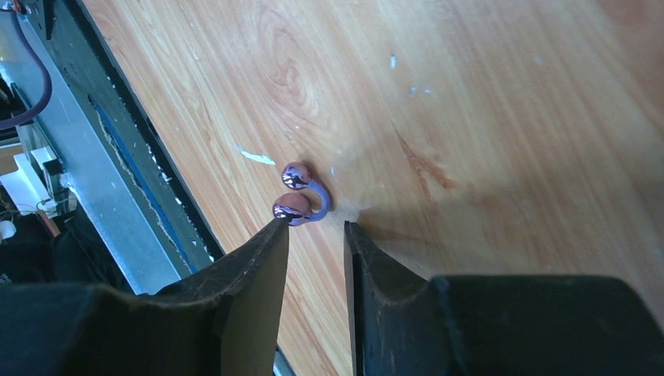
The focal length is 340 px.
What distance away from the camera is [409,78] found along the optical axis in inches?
4.07

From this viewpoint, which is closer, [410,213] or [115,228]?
[410,213]

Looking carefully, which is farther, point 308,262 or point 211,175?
point 211,175

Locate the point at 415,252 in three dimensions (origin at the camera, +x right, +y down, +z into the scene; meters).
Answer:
(0.034, 0.026, 0.132)

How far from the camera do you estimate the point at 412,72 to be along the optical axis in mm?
102

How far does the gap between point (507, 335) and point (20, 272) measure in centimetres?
122.0

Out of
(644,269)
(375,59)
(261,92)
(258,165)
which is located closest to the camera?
(644,269)

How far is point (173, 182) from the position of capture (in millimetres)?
290

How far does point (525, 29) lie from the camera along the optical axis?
79 mm

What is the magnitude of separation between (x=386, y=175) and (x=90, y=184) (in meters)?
0.568

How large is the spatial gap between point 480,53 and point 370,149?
0.050m

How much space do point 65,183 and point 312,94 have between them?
2.524 feet

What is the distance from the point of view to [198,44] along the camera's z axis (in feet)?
0.568

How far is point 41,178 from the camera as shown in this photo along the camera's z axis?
810 millimetres

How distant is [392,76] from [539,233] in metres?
0.064

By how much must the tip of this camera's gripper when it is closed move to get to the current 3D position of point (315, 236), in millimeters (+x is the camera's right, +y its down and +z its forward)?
(-1, 8, 24)

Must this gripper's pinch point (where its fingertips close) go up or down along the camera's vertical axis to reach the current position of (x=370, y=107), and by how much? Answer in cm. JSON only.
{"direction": "up", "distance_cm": 4.5}

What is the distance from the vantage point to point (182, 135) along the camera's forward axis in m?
0.232

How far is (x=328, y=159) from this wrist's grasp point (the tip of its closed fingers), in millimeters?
30

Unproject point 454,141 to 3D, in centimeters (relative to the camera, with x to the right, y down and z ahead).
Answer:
(3.8, -1.4, 10.2)

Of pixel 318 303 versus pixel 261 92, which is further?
pixel 318 303

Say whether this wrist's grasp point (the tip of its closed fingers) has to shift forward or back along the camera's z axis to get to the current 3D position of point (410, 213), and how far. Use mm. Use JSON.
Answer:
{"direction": "back", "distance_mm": 24}

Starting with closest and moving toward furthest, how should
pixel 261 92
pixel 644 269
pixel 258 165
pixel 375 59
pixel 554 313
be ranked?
1. pixel 554 313
2. pixel 644 269
3. pixel 375 59
4. pixel 261 92
5. pixel 258 165

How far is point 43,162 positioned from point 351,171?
77.4 centimetres

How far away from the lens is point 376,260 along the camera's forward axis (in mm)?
94

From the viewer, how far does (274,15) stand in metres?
0.130

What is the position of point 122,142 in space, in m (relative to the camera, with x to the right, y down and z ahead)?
(-0.206, -0.043, 0.334)
